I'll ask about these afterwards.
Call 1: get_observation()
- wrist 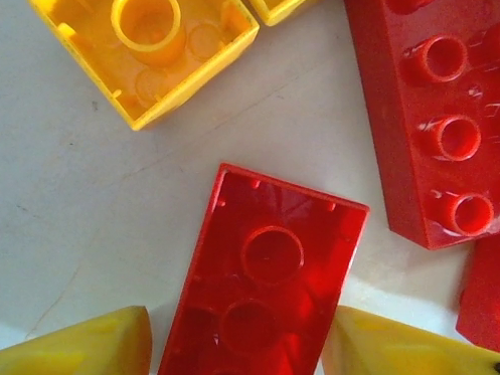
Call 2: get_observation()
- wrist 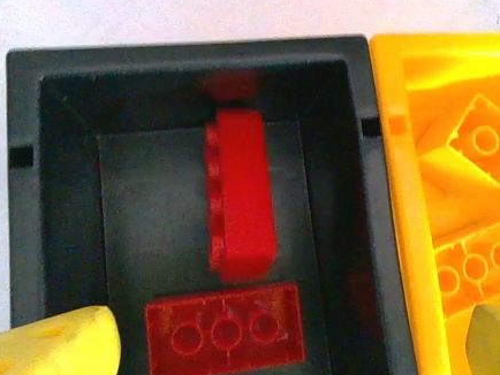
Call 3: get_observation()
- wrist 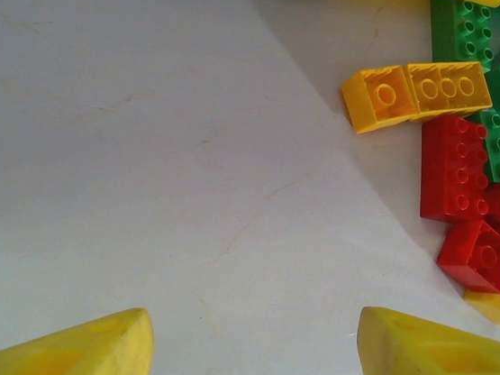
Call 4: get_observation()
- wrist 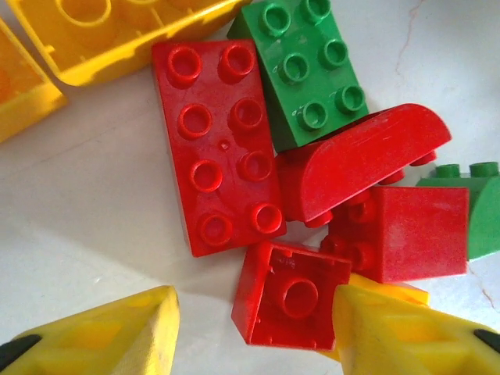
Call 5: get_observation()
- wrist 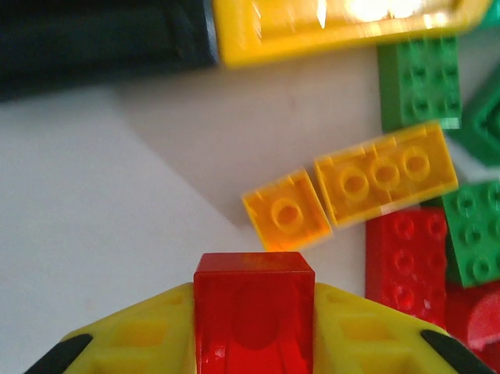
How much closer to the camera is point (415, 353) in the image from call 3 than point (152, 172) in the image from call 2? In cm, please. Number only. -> 15.3
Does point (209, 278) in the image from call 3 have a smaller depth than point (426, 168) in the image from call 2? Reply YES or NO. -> YES
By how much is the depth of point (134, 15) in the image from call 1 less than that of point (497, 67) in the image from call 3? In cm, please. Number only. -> 16.3
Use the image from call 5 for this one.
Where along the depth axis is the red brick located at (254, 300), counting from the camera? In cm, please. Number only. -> 7.6
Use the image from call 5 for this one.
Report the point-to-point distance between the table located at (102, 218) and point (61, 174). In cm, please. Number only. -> 3.0
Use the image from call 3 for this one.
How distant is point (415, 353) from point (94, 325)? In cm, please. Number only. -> 6.8
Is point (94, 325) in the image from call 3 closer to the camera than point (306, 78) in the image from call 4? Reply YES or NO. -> YES
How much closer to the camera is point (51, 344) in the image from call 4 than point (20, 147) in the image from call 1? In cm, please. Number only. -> 3.3
